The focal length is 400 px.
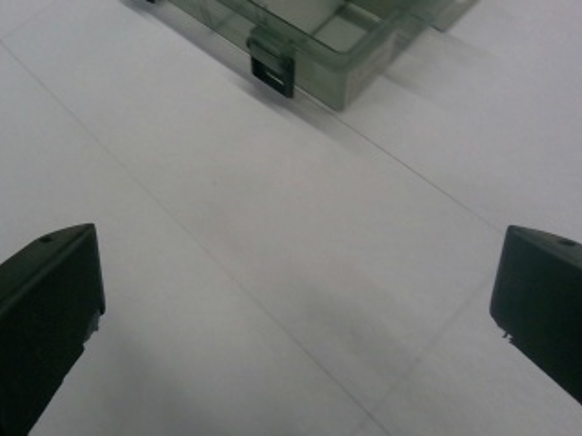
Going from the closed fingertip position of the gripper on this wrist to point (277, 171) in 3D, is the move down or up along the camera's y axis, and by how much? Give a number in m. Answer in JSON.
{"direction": "up", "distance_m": 0.031}

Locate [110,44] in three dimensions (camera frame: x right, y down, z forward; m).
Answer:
(-0.111, -0.106, 0.232)

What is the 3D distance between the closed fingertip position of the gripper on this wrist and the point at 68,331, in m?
0.060

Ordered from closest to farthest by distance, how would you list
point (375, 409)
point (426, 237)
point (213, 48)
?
point (375, 409) < point (426, 237) < point (213, 48)

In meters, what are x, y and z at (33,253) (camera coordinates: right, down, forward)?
(-0.049, 0.007, 0.071)

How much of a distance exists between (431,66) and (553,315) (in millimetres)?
162

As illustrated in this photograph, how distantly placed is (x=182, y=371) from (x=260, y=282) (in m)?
0.049

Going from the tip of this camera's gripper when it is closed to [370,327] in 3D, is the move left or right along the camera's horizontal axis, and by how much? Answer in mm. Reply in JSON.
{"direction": "right", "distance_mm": 32}

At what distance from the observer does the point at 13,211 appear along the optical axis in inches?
7.60

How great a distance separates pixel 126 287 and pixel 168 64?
13.0 centimetres

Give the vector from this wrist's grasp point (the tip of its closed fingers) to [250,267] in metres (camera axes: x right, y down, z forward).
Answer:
(-0.018, 0.014, 0.061)

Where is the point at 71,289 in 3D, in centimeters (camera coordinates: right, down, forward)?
(-4.3, 1.4, 7.4)

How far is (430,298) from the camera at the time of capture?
16.5 centimetres

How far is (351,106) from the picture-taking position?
0.202 m

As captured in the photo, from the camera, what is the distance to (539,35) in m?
0.212

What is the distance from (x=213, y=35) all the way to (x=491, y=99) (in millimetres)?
153

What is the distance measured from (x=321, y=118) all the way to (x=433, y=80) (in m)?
0.060

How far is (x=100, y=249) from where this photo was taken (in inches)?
7.14

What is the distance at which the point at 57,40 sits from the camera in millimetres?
237

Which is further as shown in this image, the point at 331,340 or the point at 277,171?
the point at 277,171

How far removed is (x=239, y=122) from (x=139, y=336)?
0.115 metres

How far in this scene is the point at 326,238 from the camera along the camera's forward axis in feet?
0.580

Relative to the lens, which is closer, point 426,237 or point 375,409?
point 375,409

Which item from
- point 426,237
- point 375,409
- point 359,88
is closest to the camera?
point 375,409

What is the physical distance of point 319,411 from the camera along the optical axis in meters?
0.151

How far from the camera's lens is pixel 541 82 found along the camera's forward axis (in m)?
0.201

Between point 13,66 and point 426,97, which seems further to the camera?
point 13,66
